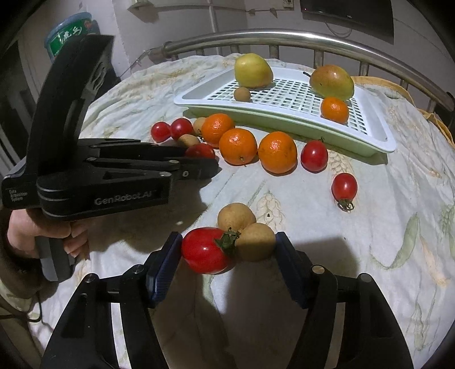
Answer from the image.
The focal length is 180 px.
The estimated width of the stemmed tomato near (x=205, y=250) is 3.2 cm.
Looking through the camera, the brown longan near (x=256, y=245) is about 10.1 cm away.
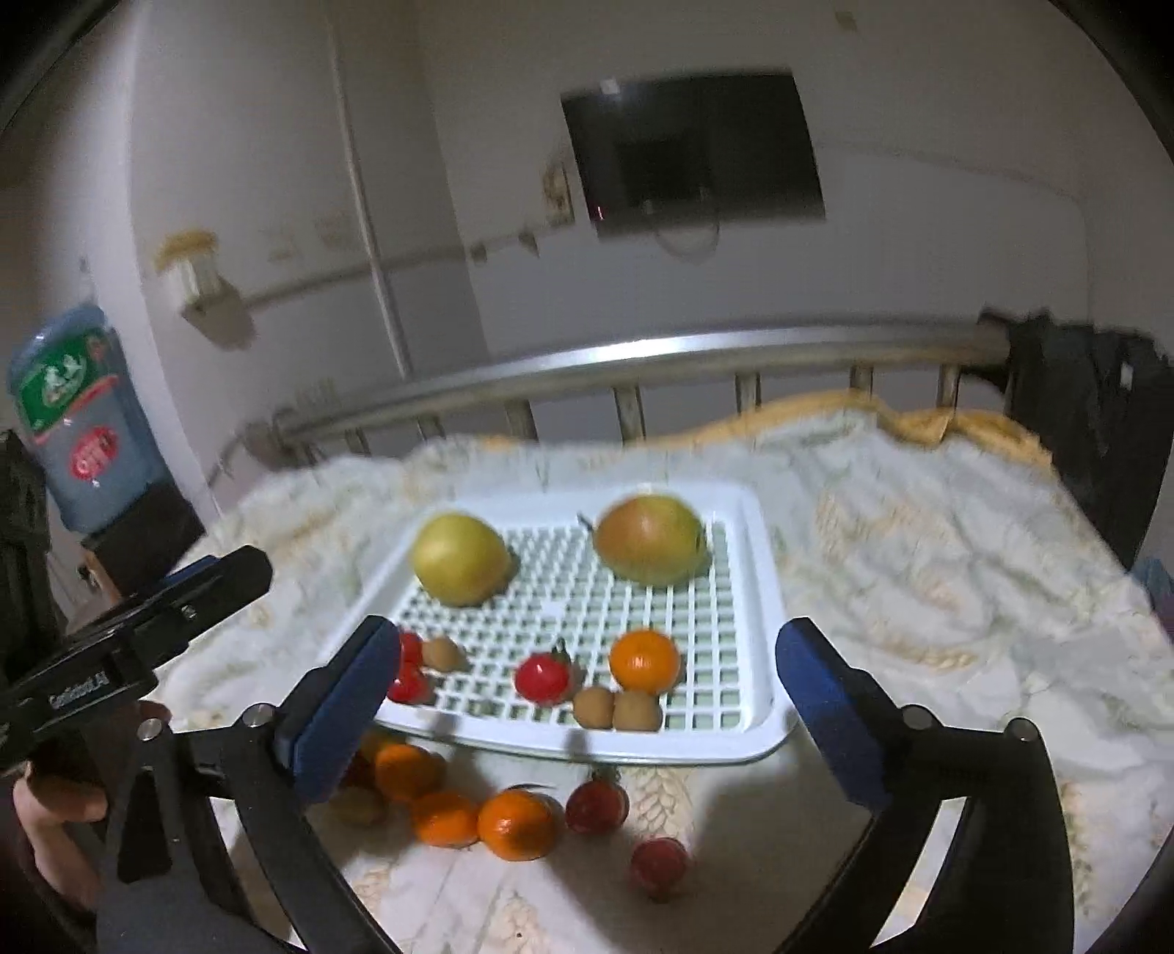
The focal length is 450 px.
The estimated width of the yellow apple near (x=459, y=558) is 7.8 cm.
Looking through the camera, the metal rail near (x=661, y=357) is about 47.9 cm away.
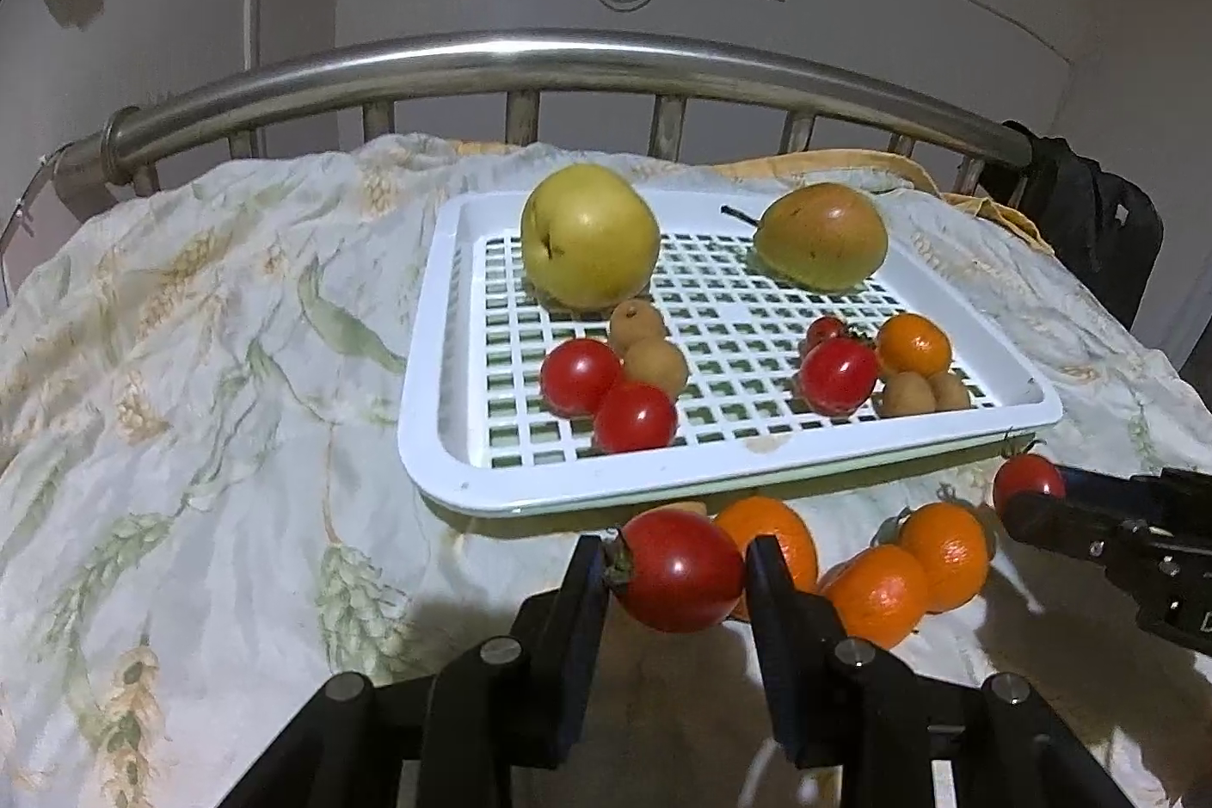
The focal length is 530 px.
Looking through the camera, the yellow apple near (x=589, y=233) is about 21.9 cm away.
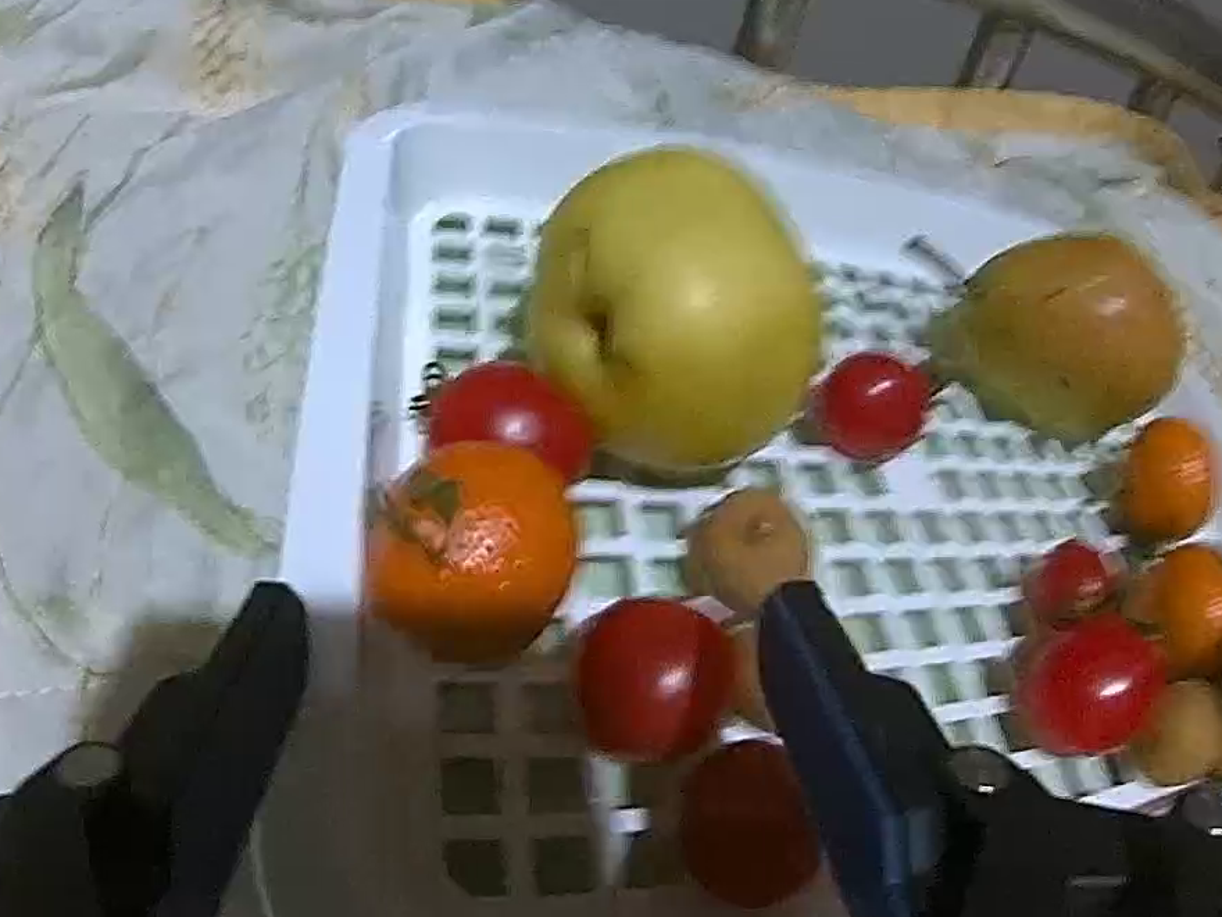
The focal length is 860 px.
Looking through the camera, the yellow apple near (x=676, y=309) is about 16.3 cm away.
